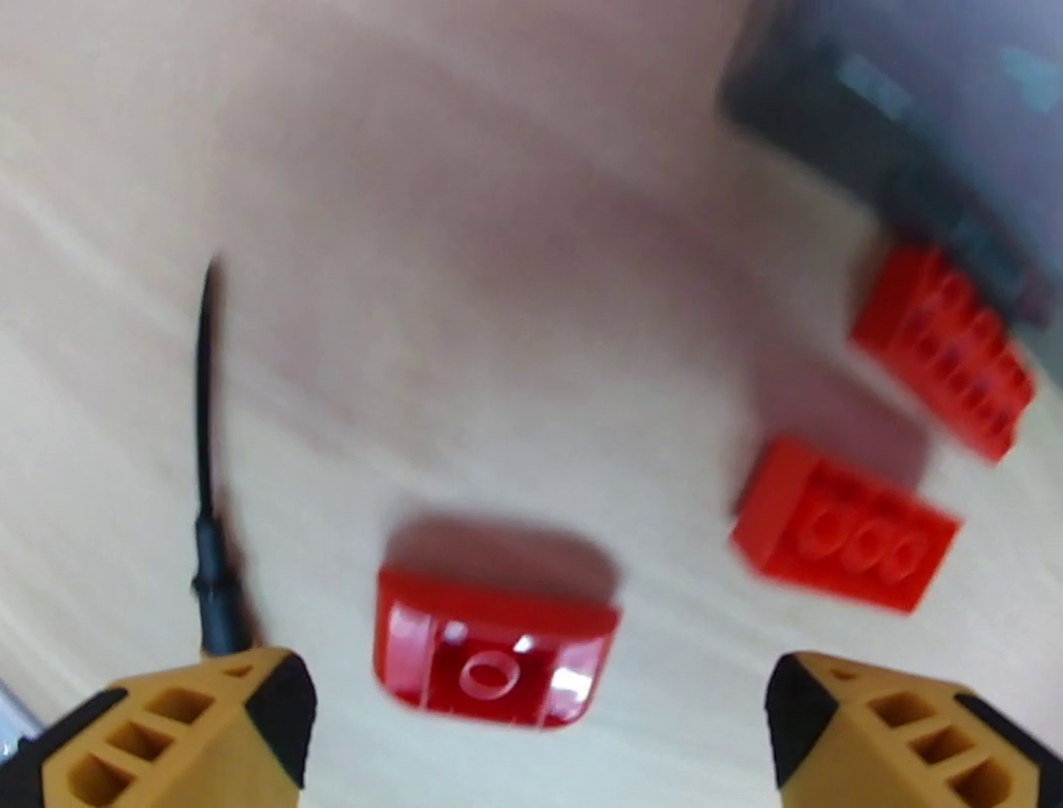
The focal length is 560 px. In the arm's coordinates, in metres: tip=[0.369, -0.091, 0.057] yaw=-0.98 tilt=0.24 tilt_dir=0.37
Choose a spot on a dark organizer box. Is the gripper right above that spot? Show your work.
Dark organizer box: at (902, 118)
Where the gripper would land: (531, 557)
Offset right in the image ≈ 0.055 m
Offset up in the image ≈ 0.099 m
Image right, in the arm's axes = (cos(yaw), sin(yaw)) = (cos(-0.98), sin(-0.98)) = (0.557, -0.830)
Image up, in the arm's axes = (-sin(yaw), cos(yaw)) = (0.830, 0.557)
Move = offset right × image right + offset up × image up = 0.055 × (0.557, -0.830) + 0.099 × (0.830, 0.557) = (0.113, 0.009) m
New position = tip + move = (0.369, -0.091) + (0.113, 0.009) = (0.482, -0.082) m
Distance to move = √(0.113² + 0.009²) = 0.113 m
Lined up (within 0.02 m)? 0.113 ≥ 0.02, so no
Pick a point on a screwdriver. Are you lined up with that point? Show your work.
Screwdriver: at (206, 532)
Where the gripper would land: (531, 557)
Offset right in the image ≈ -0.087 m
Offset up in the image ≈ 0.009 m
Image right, in the arm's axes = (cos(yaw), sin(yaw)) = (cos(-0.98), sin(-0.98)) = (0.557, -0.830)
Image up, in the arm's axes = (-sin(yaw), cos(yaw)) = (0.830, 0.557)
Move = offset right × image right + offset up × image up = -0.087 × (0.557, -0.830) + 0.009 × (0.830, 0.557) = (-0.041, 0.077) m
New position = tip + move = (0.369, -0.091) + (-0.041, 0.077) = (0.328, -0.014) m
Distance to move = √((-0.041)² + 0.077²) = 0.087 m
Lined up (within 0.02 m)? 0.087 ≥ 0.02, so no
